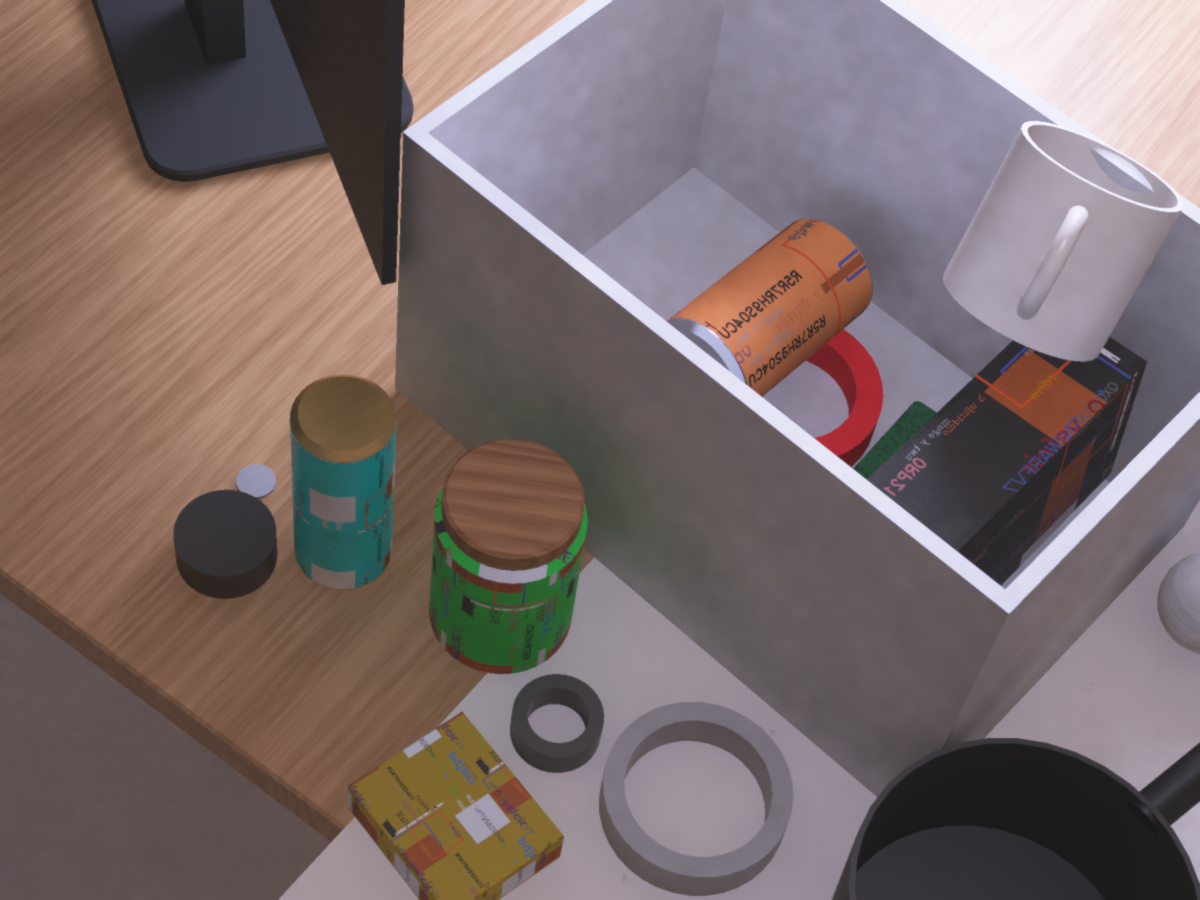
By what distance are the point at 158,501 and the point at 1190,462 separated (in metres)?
0.551

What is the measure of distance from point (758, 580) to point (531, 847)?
6.87 inches

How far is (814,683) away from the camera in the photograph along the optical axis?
1.152m

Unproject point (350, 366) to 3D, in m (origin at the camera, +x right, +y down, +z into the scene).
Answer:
(-0.144, -0.048, 1.299)

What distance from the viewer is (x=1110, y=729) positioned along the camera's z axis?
3.981 ft

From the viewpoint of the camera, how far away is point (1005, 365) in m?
1.161

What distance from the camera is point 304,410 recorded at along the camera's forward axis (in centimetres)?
111.8

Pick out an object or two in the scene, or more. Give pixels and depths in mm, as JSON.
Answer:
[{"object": "coin", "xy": [256, 480], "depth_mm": 1248}, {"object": "box", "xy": [454, 817], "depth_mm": 1119}]

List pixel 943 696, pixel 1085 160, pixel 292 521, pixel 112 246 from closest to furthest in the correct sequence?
pixel 943 696, pixel 1085 160, pixel 292 521, pixel 112 246

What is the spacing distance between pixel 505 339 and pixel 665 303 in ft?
0.657

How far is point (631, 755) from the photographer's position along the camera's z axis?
1151 millimetres

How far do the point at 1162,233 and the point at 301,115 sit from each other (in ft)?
1.815

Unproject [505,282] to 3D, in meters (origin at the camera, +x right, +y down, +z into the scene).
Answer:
(-0.047, -0.084, 1.129)

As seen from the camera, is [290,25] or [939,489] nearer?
[939,489]

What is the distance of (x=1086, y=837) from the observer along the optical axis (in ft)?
3.732

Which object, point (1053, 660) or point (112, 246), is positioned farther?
point (112, 246)

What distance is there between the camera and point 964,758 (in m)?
1.102

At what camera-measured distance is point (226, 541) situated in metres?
1.199
